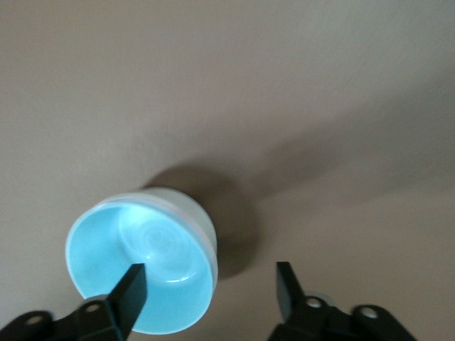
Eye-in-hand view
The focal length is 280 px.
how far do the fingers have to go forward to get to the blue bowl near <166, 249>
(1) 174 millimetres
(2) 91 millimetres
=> 2
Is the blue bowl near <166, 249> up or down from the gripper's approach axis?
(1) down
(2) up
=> 1
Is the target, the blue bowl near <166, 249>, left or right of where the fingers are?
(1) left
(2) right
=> 1
